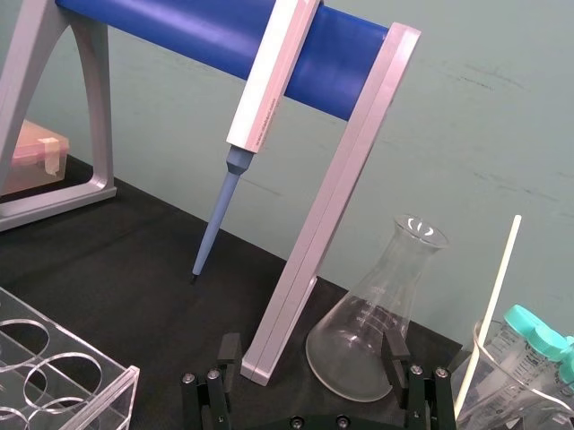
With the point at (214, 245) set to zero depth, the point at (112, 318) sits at -14.3 cm.
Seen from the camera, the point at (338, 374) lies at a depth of 28.3 cm.
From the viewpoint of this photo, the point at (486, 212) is 59.1 cm away.
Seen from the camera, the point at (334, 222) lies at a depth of 24.9 cm.
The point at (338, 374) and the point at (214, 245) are 21.8 cm apart.
